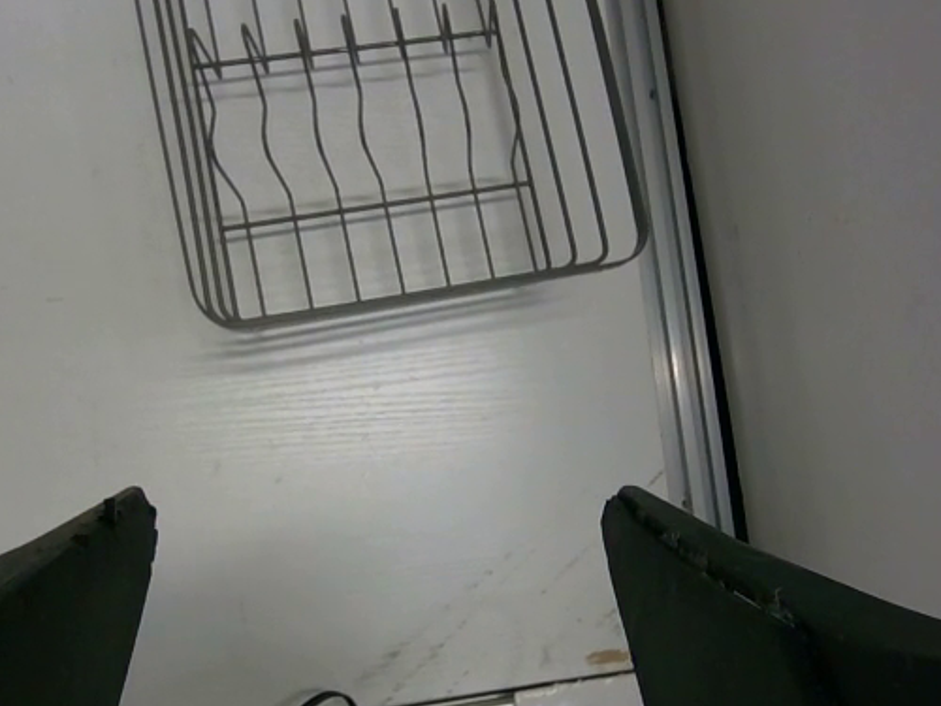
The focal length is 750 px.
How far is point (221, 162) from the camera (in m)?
0.479
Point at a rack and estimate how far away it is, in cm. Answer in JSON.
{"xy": [390, 115], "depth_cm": 49.7}
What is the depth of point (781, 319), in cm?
49.0
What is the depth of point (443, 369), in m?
0.489
